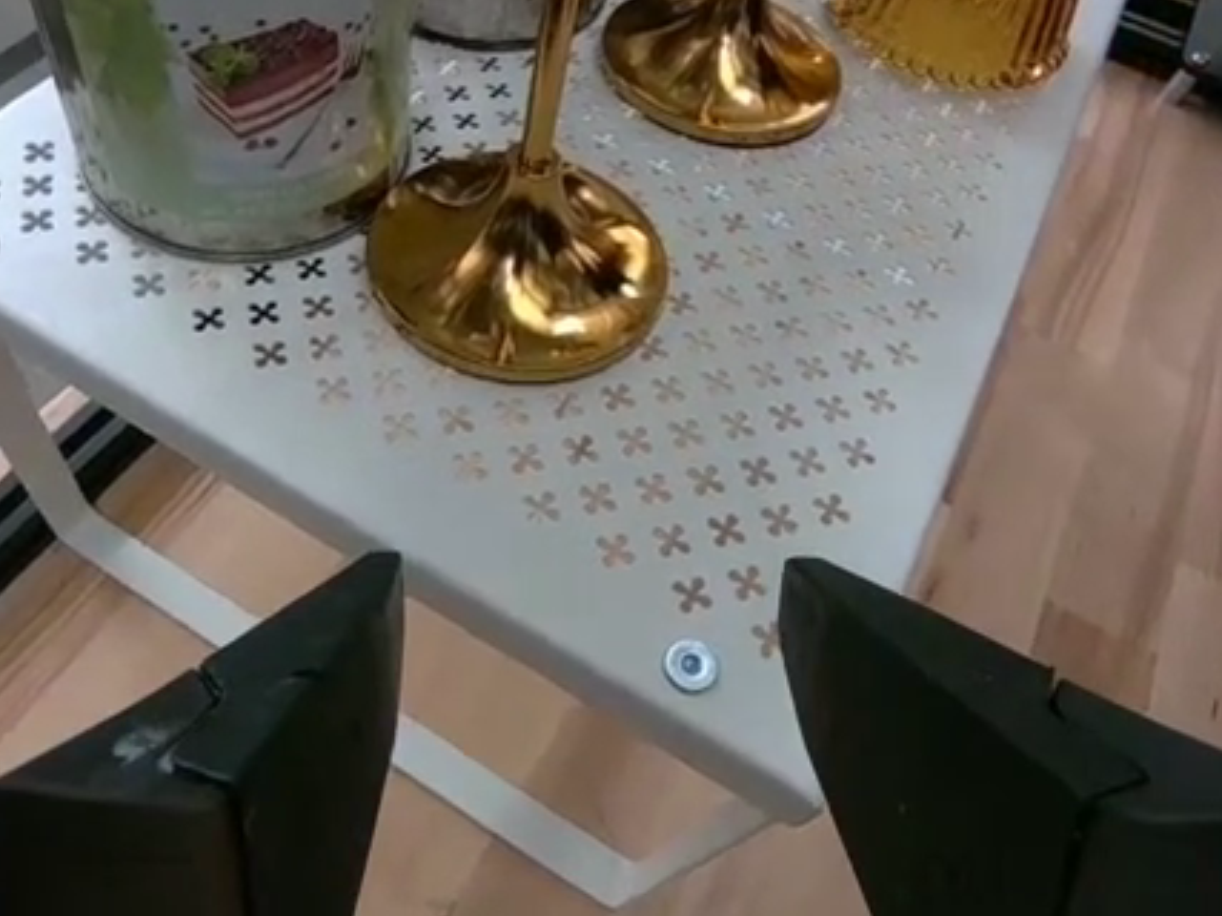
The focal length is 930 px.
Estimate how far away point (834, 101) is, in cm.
25.2
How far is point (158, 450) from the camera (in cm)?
35.9
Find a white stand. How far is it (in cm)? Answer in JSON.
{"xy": [570, 851], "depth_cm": 29.1}
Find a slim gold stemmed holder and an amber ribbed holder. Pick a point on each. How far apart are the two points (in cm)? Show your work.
Slim gold stemmed holder: at (722, 64), depth ≈ 24.2 cm
Amber ribbed holder: at (951, 1), depth ≈ 26.2 cm
Difference across the image ≈ 7.5 cm
Depth difference = 26.2 - 24.2 = 2.0 cm
Total distance = √(difference across the image² + depth difference²) = √(7.5² + 2.0²) = 7.8 cm
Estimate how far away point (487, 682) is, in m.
0.320
